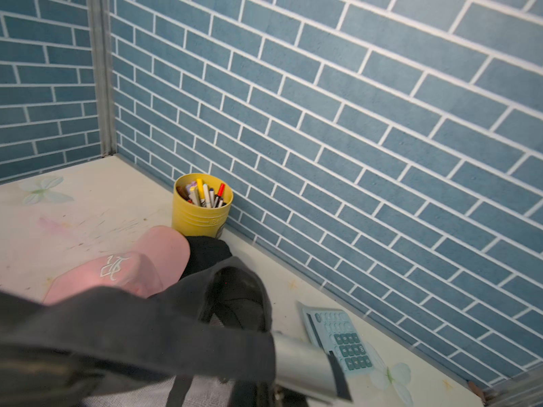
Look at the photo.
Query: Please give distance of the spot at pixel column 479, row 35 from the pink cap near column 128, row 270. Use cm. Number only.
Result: 60.5
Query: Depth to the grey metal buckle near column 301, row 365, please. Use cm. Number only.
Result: 7.0
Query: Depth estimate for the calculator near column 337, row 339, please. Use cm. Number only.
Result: 47.4
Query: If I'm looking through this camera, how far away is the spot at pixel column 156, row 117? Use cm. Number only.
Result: 64.0
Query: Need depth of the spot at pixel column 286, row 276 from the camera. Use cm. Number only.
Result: 57.9
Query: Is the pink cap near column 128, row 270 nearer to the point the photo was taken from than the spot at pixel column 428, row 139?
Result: yes
